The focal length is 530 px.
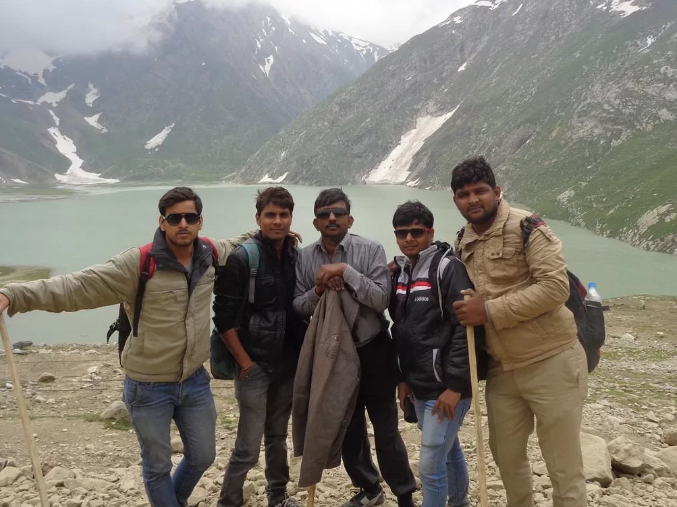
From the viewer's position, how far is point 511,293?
3.84 metres

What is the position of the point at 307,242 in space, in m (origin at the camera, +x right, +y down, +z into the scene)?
(-2.40, -0.89, 42.04)

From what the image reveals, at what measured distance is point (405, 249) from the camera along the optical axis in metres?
4.54

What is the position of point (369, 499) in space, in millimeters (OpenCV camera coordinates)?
(319, 2462, 5293)

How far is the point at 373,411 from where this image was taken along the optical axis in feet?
15.4

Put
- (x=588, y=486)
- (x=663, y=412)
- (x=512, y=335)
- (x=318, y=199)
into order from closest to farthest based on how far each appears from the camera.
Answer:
(x=512, y=335)
(x=318, y=199)
(x=588, y=486)
(x=663, y=412)

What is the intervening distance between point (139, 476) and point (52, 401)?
6.02m

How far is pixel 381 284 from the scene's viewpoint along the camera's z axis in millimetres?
4480

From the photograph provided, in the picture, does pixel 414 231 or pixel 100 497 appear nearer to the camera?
pixel 414 231

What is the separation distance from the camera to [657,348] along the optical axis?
14.5m

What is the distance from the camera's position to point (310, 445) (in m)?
4.55

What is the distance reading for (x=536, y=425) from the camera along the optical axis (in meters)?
4.44

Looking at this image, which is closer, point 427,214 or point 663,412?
point 427,214

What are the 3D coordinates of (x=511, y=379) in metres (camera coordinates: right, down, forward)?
(1.37, 0.99, 4.09)

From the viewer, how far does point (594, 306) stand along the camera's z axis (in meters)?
4.21

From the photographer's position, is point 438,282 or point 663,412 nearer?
point 438,282

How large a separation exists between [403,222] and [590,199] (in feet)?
201

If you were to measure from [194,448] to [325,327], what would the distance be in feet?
5.12

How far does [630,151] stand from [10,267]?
6990cm

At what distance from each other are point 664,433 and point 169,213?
8131 millimetres

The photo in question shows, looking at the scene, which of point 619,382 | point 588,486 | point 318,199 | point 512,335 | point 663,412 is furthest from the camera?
point 619,382

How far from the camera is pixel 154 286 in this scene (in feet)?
14.1

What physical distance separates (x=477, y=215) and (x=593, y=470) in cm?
379
